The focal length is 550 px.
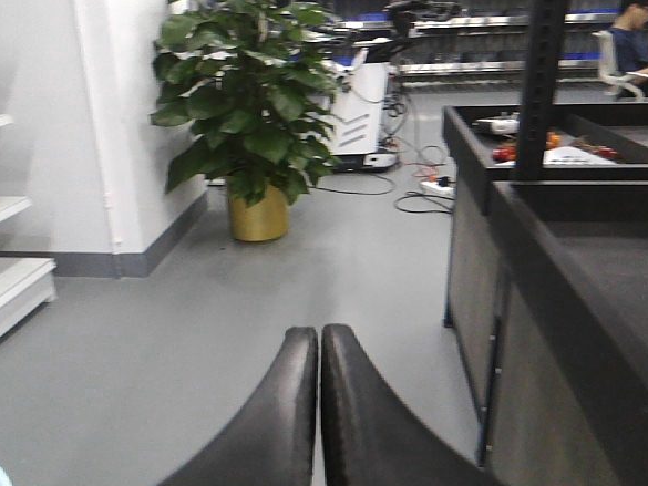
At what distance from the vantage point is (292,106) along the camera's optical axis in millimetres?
2224

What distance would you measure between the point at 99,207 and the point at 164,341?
0.692 metres

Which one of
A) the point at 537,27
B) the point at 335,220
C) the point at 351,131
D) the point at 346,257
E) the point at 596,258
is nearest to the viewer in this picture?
the point at 596,258

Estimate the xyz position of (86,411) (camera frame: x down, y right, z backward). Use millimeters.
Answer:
(469, -660, -1537)

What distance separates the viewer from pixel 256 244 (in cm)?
260.6

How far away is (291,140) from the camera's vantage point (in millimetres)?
2411

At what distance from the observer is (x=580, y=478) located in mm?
695

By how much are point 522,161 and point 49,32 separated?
185.7cm

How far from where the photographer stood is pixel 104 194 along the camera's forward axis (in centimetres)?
215.8

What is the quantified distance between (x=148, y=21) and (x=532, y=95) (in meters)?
1.891

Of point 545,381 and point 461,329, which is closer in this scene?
point 545,381

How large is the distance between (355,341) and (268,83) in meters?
2.267

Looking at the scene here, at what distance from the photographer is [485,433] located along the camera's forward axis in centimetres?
130.9

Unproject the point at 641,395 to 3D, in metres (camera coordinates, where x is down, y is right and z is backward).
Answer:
(0.124, 0.258, -0.456)

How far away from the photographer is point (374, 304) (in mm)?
2120

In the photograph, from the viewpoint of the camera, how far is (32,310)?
2.040 m

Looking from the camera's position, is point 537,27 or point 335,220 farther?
point 335,220

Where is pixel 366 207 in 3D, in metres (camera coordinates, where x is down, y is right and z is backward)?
(-0.205, 0.241, -3.158)

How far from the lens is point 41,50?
6.812ft

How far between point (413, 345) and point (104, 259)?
51.43 inches

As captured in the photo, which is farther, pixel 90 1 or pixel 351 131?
pixel 351 131

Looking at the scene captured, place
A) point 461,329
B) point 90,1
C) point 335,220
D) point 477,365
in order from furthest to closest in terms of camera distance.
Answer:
point 335,220 → point 90,1 → point 461,329 → point 477,365

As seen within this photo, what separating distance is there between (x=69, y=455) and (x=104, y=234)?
1.057m
